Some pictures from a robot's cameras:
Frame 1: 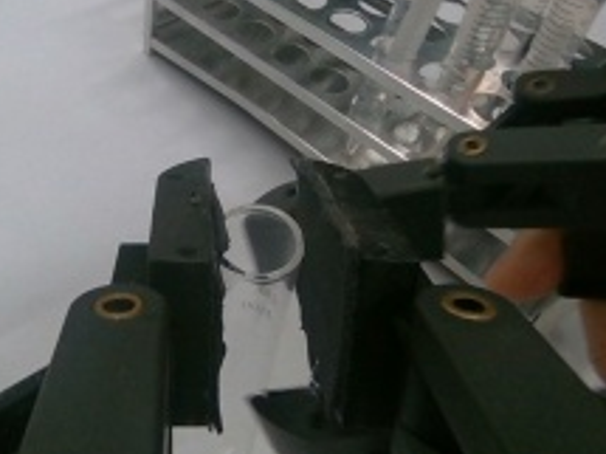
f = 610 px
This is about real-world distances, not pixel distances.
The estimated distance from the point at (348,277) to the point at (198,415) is 2.7 cm.
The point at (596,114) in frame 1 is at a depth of 12.4 cm.
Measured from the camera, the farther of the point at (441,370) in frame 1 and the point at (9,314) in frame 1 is the point at (9,314) in frame 1.
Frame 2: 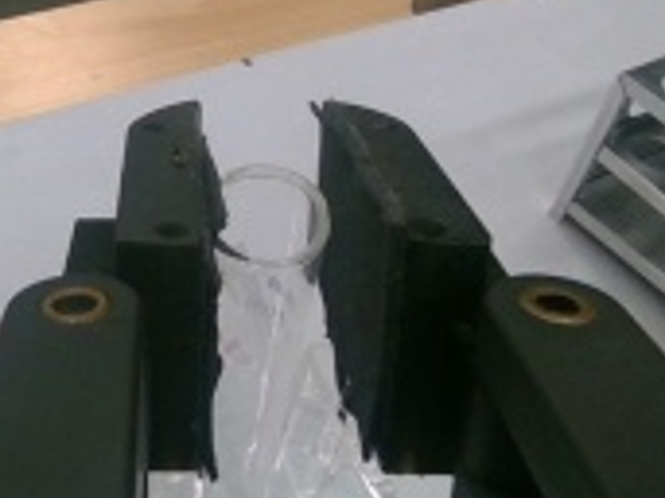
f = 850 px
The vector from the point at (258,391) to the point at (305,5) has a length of 38.8 cm.
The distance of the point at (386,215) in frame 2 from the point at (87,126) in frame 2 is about 29.0 cm.
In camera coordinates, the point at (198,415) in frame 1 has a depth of 8.1 cm.
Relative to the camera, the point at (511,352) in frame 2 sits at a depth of 7.3 cm.
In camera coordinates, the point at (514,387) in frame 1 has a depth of 6.3 cm.
